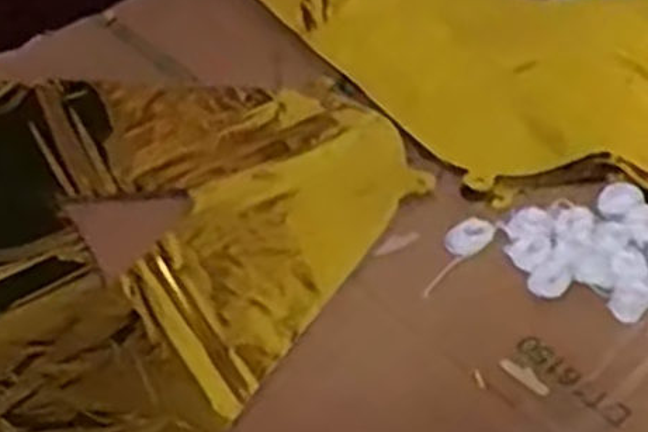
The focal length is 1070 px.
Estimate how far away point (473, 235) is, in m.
0.573
